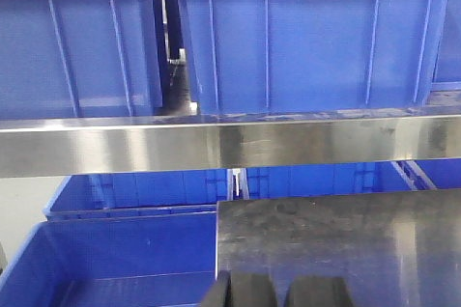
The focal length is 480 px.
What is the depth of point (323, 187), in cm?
133.2
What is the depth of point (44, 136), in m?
0.562
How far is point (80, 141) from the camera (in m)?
0.569
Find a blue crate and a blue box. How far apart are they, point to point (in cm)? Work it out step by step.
Blue crate: pixel (92, 293), depth ≈ 112.5 cm
Blue box: pixel (283, 52), depth ≈ 60.0 cm
Difference in the image plane ≈ 58.7 cm
Depth difference = 112.5 − 60.0 = 52.5 cm
Distance = √(difference in the image plane² + depth difference²) = √(58.7² + 52.5²) = 78.8 cm
